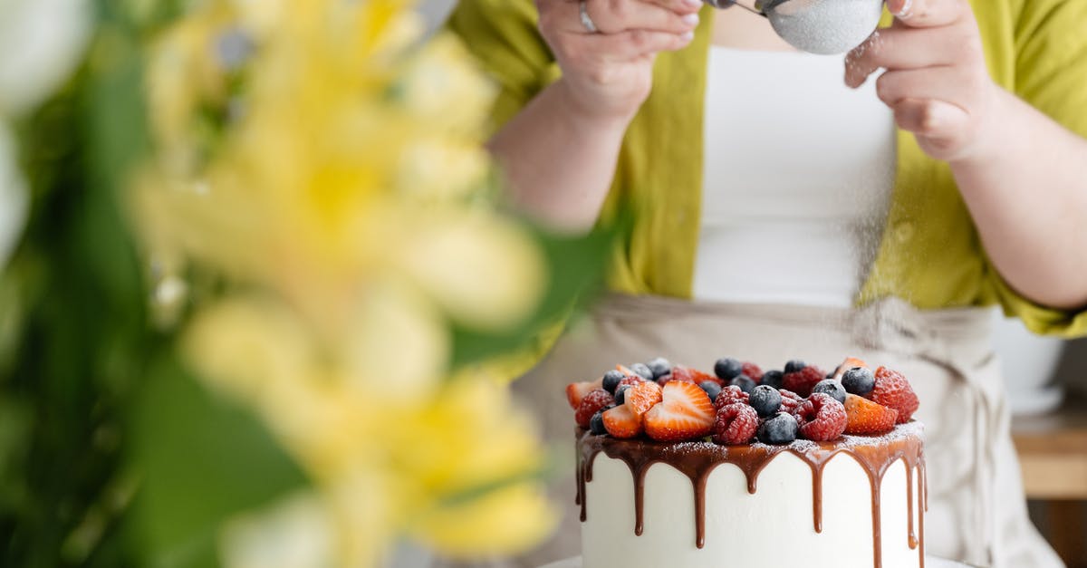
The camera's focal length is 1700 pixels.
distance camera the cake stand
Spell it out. Ninety-seven centimetres
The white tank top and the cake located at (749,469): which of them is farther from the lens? The white tank top
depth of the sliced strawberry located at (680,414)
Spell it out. Eighty-seven centimetres
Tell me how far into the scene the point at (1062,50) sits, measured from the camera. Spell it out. One hundred fourteen centimetres
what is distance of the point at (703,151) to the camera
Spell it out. One hundred eighteen centimetres
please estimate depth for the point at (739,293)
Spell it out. One hundred fourteen centimetres
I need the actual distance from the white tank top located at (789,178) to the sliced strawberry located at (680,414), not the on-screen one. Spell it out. Thirty-four centimetres
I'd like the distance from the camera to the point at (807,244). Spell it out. One hundred fourteen centimetres
